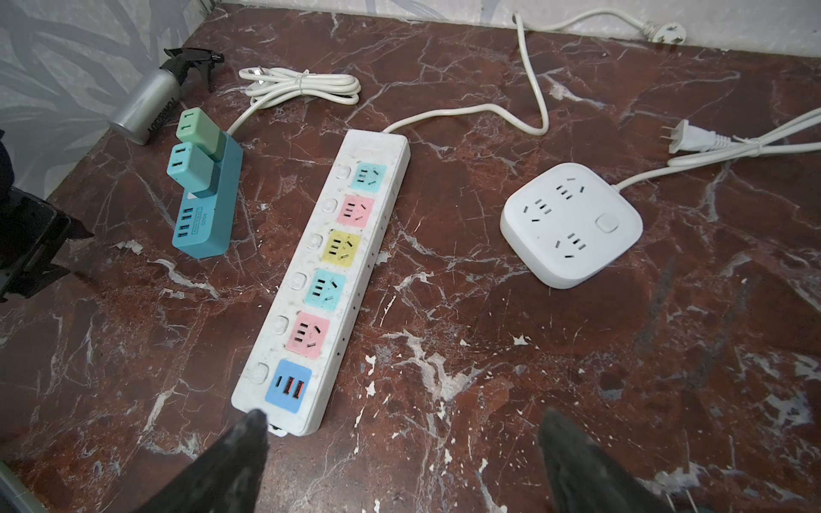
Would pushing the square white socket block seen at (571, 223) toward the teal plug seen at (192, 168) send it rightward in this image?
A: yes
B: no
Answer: B
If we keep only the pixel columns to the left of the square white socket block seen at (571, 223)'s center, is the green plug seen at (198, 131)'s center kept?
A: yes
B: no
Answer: A
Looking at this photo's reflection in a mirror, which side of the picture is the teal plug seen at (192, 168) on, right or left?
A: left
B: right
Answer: B
